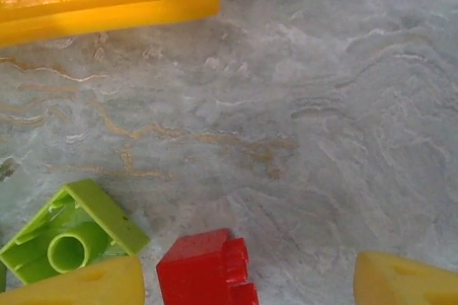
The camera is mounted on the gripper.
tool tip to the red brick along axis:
1.1 cm
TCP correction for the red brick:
Left by 1.2 cm, down by 2.0 cm
